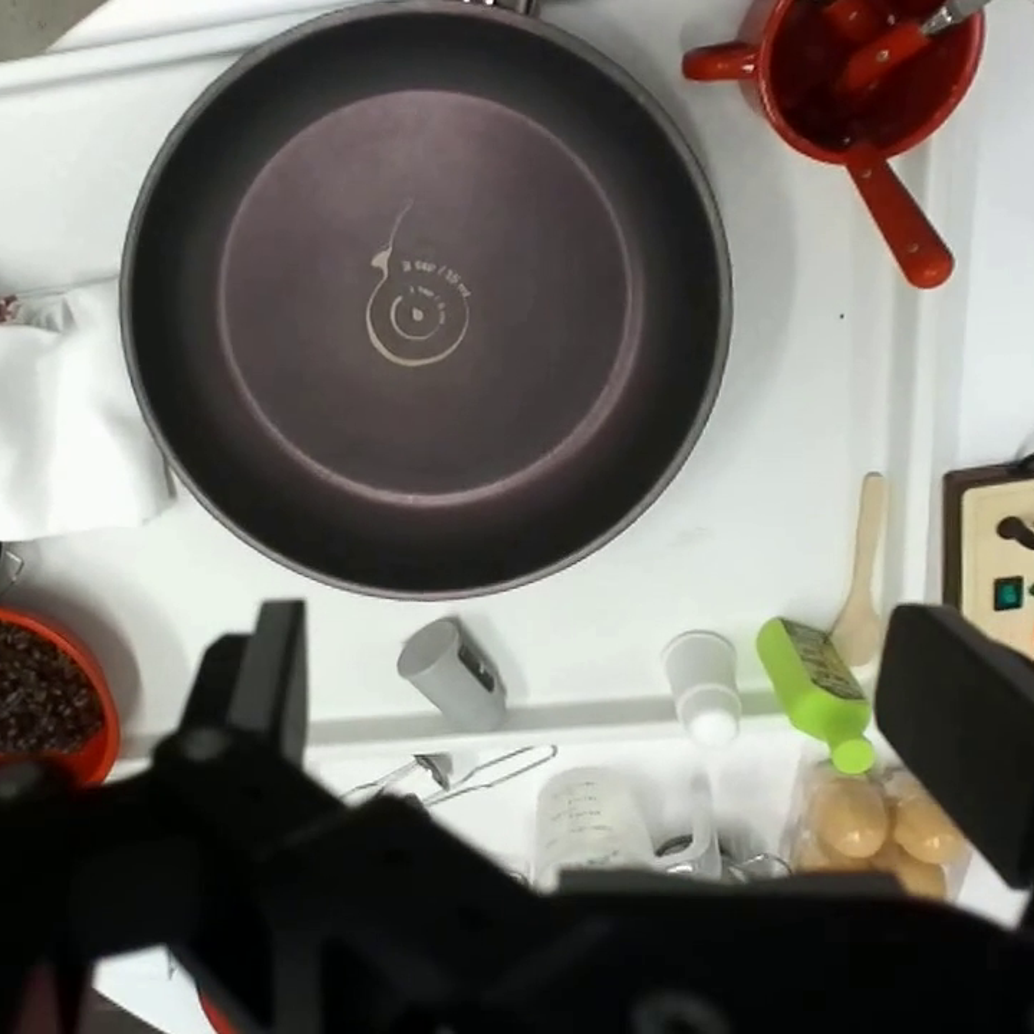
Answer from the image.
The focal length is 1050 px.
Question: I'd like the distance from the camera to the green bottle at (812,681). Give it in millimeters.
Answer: 574 mm

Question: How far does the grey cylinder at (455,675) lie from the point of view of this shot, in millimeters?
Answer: 643 mm

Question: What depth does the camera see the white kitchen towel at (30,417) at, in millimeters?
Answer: 598 mm

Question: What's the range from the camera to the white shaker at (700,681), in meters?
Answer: 0.619 m

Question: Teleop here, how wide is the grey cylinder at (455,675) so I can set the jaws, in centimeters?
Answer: 4.7 cm

